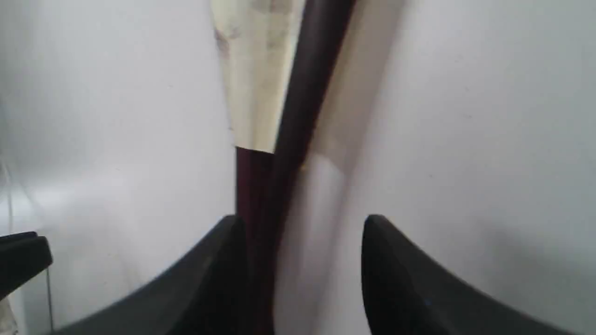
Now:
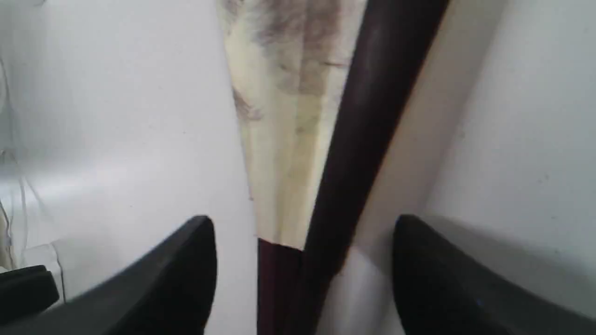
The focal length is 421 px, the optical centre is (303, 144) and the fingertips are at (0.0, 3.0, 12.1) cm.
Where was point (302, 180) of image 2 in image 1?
[272, 90]
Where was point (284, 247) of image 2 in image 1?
[258, 152]
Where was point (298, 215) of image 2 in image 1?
[269, 122]
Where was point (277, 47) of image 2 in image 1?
out of view
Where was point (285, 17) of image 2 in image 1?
out of view
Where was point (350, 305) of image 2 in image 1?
[316, 216]
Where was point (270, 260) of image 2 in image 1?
[246, 165]
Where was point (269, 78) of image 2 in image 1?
[245, 0]
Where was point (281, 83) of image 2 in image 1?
[255, 2]
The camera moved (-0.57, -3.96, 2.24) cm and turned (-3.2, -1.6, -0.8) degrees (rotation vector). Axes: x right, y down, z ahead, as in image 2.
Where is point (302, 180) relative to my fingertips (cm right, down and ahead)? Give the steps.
Match in image 1: (272, 90)
Lens distortion: small
Without the rotation = (272, 90) rotated by (3.2, 1.6, 0.8) degrees = (285, 66)
Parallax in y = 66 - 180 = -114 px
Pixels from centre = 66 - 144 = -78 px
Depth = (focal length * move down - pixels from centre * move ahead) / parallax = (421 * (-3.96) - (-78) * 2.24) / (-114) = (-1667.16 - (-174.72)) / (-114) = -1492.44 / (-114) = 13.1 cm
Right of the camera = (x - centre x) * depth / focal length = (302 - 303) * 13.1 / 421 = 0.0 cm
Down from the camera = (y - centre y) * depth / focal length = (180 - 144) * 13.1 / 421 = 1.1 cm
From the fingertips = (right, down, depth) - fingertips = (0.0, 1.1, 13.1) - (0.0, 3.0, 12.1) = (0.0, -1.9, 1.0) cm
Would closing now pinch that exact spot? no
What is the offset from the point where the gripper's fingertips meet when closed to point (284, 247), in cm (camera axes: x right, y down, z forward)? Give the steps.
Match in image 1: (258, 152)
Lens distortion: small
Without the rotation = (258, 152) rotated by (3.2, 1.6, 0.8) degrees = (270, 128)
Parallax in y = 128 - 247 = -119 px
Pixels from centre = 128 - 144 = -16 px
Depth = (focal length * move down - pixels from centre * move ahead) / parallax = (421 * (-3.96) - (-16) * 2.24) / (-119) = (-1667.16 - (-35.84)) / (-119) = -1631.32 / (-119) = 13.7 cm
Right of the camera = (x - centre x) * depth / focal length = (284 - 303) * 13.7 / 421 = -0.6 cm
Down from the camera = (y - centre y) * depth / focal length = (247 - 144) * 13.7 / 421 = 3.4 cm
From the fingertips = (right, down, depth) - fingertips = (-0.6, 3.4, 13.7) - (0.0, 3.0, 12.1) = (-0.6, 0.4, 1.6) cm
Would closing now pinch that exact spot? maybe
